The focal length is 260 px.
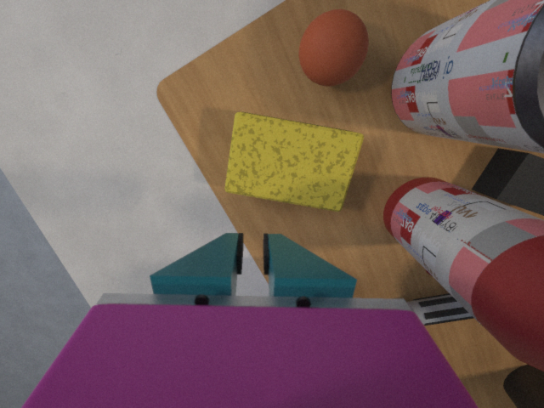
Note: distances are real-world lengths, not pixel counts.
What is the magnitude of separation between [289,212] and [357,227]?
6.2 centimetres

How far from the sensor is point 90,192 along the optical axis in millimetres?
224

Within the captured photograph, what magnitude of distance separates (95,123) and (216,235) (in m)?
0.139

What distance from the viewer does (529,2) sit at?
0.104m

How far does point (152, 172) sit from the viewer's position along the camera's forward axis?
0.723 ft

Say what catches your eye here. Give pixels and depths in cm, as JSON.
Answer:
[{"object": "ball", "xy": [333, 48], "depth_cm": 15.5}, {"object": "bottle", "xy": [513, 276], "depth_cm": 12.2}, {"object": "screwdriver", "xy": [439, 309], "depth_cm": 25.0}, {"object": "block", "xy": [527, 181], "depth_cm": 20.4}, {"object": "can", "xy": [513, 77], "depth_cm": 10.6}, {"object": "sponge", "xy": [291, 161], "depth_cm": 19.0}]

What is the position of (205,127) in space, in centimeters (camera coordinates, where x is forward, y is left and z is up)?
(20.8, 5.5, 6.2)

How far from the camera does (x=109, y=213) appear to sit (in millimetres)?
232

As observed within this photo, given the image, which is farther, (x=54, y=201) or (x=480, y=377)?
(x=480, y=377)

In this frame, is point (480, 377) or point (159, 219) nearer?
point (159, 219)

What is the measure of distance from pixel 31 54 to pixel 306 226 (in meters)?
0.260

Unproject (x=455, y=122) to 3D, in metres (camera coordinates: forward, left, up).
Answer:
(0.148, -0.096, 0.043)

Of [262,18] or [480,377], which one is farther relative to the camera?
[480,377]

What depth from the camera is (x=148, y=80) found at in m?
0.196

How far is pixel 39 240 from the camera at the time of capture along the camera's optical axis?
101.4 centimetres

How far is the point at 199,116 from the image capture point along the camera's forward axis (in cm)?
20.5

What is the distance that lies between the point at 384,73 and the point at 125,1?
0.194 meters

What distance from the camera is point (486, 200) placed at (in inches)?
6.78
